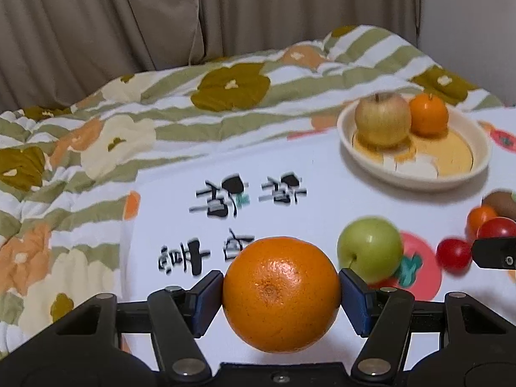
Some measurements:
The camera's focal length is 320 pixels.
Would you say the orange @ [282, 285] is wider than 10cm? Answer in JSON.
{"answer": false}
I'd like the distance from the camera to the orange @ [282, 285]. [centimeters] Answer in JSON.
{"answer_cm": 12.7}
